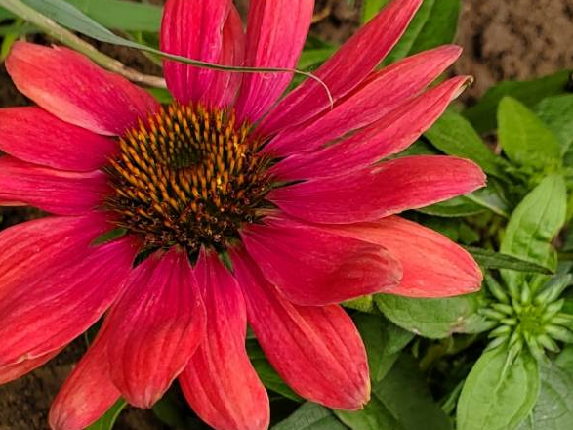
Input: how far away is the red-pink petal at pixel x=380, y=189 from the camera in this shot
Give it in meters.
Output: roughly 0.223 meters
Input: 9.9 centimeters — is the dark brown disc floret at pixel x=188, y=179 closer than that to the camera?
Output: no
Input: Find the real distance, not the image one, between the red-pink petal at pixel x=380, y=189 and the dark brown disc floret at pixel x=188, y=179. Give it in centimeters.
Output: roughly 3.9 centimeters
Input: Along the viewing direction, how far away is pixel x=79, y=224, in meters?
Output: roughly 0.244 meters
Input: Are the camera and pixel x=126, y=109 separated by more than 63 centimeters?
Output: no
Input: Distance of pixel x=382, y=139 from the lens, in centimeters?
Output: roughly 22.5 centimeters
